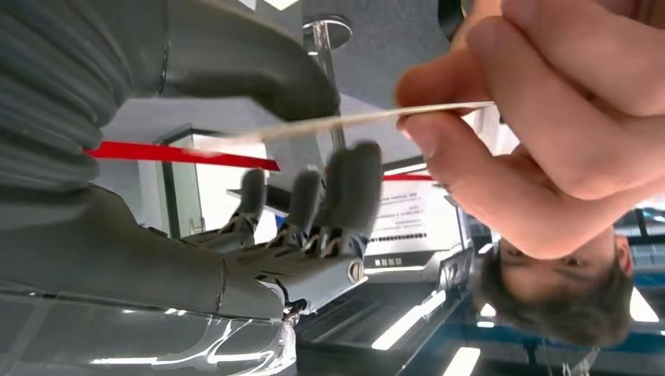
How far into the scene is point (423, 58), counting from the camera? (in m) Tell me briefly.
I'd estimate 2.30 m.

